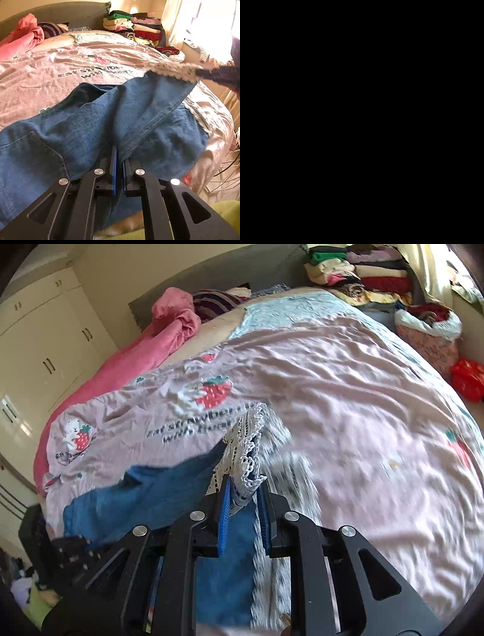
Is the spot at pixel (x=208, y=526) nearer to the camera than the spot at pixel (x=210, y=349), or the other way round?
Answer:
The spot at pixel (x=208, y=526)
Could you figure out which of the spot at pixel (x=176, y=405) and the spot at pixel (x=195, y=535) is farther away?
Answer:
The spot at pixel (x=176, y=405)
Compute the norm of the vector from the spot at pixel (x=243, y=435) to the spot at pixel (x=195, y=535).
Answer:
Approx. 9.2 cm
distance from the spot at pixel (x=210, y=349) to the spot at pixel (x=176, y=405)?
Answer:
Approx. 32.0 cm
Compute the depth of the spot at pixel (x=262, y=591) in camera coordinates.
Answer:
Approx. 13.7 cm
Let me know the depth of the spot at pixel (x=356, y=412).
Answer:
Approx. 22.6 cm
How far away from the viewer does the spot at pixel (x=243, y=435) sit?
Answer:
Approx. 14.7 cm
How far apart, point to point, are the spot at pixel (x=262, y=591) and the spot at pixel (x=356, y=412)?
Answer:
Approx. 25.2 cm
